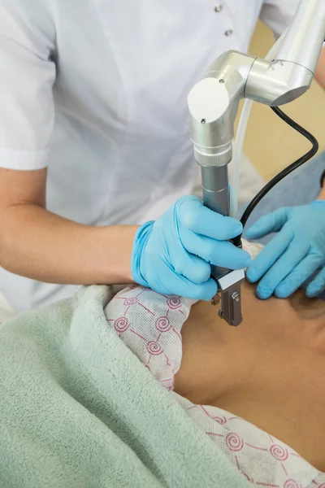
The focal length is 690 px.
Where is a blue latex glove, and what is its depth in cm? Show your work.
Pixel: (186, 250)
Edge pixels: (132, 269), (241, 230)
Size in pixels = √((241 - 132)² + (269 - 230)²) = 116 px
Actual size ≈ 12.5 cm
Depth = focal length × actual size / size in pixels = 690 × 12.5 / 116 = 74.4 cm
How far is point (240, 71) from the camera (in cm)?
58.2
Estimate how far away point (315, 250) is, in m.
0.89
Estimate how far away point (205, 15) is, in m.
0.84
